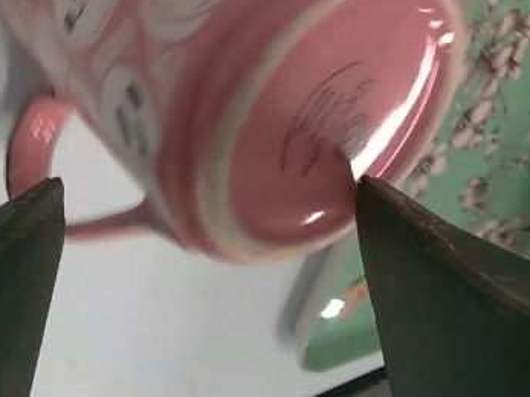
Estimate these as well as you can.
Q: Would a hand coming straight in from the left edge of the frame pass the mug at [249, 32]'s horizontal position before reaching the handle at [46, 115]'s?
[A] no [B] yes
A: A
Q: After releasing the handle, which way in the camera image should the wrist move to get to the mug, right or left?
[A] right [B] left
A: A
